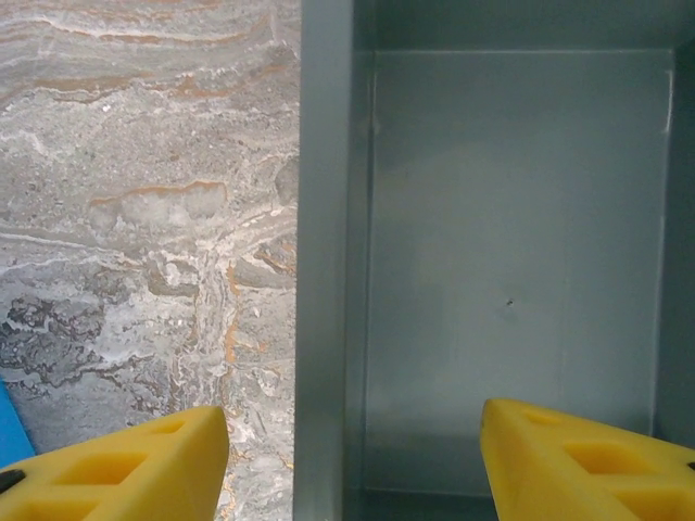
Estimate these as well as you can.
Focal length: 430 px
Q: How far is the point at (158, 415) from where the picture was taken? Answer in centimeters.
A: 20.6
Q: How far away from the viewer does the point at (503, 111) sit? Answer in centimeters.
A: 18.4
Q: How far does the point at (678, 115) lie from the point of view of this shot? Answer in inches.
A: 6.9
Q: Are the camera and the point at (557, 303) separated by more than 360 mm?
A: No.
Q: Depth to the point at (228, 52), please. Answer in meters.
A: 0.197
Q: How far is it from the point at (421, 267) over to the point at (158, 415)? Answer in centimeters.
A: 14.6
